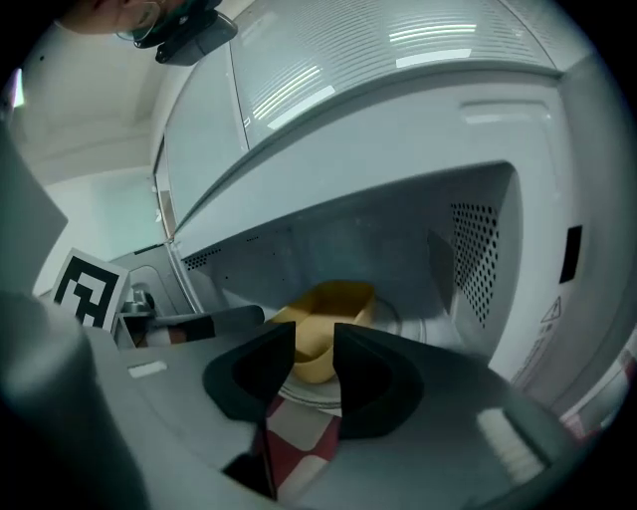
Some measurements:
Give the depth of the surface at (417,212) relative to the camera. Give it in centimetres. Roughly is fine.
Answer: It's roughly 25 cm from the lens.
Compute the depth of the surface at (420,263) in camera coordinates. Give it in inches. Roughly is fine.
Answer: It's about 11 in away.
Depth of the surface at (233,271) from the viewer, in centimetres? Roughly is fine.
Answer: The depth is 23 cm.
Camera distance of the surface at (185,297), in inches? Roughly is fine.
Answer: The camera is 6 in from the surface at (185,297).
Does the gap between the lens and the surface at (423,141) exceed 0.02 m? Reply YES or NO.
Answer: YES
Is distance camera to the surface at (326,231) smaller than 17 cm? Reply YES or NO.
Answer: NO
